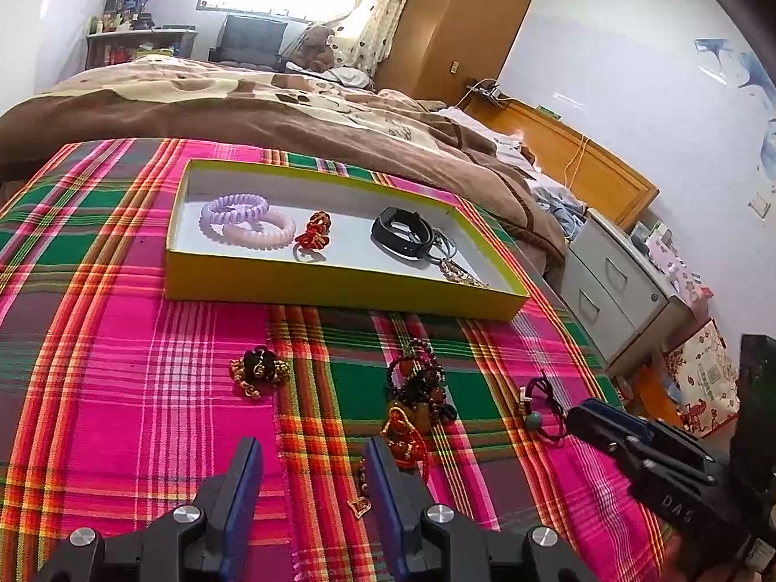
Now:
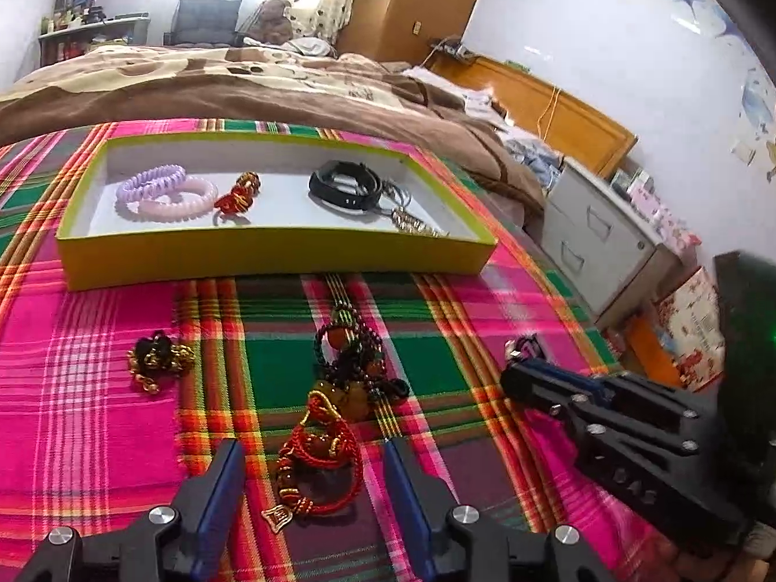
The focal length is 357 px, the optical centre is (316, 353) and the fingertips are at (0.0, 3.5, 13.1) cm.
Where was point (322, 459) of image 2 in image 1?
[401, 460]
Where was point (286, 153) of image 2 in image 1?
[350, 196]
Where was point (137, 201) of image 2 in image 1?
[223, 224]
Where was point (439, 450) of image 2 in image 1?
[478, 464]
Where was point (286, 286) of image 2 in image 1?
[358, 320]
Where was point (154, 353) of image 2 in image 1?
[261, 365]
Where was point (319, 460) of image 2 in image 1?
[398, 460]
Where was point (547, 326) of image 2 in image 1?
[565, 371]
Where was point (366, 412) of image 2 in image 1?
[429, 428]
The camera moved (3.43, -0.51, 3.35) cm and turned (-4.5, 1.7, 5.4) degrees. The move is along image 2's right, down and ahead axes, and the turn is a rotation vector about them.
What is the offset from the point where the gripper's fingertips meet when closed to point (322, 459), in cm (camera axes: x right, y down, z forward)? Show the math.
In image 1: (401, 460)
Lens distortion: small
Without the rotation = (401, 460) rotated by (4.5, -1.7, -5.4) degrees = (396, 422)
Parallax in x = 396 - 322 = 74 px
Pixels from centre = 396 - 316 = 80 px
Depth = (focal length * move right - pixels from centre * move ahead) / parallax = (357 * 3.43 - 80 * 3.35) / 74 = (1224.51 - 268) / 74 = 956.51 / 74 = 12.9 cm
Right of the camera = (x - centre x) * depth / focal length = (322 - 316) * 12.9 / 357 = 0.2 cm
Down from the camera = (y - centre y) * depth / focal length = (459 - 353) * 12.9 / 357 = 3.8 cm
Offset = (right, down, depth) - fingertips = (0.2, 3.8, 12.9) - (0.0, 3.5, 13.1) = (0.2, 0.3, -0.2) cm
Between the fingers? yes
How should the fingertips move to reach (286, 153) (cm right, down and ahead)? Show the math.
In image 1: (350, 196)
Lens distortion: too large to triangulate
Depth by eye: about 27.2 cm
Right of the camera: about -2.6 cm
Down from the camera: about -17.3 cm
Offset = (right, down, depth) - fingertips = (-2.6, -17.3, 27.2) - (0.0, 3.5, 13.1) = (-2.6, -20.8, 14.1) cm
Between the fingers? no
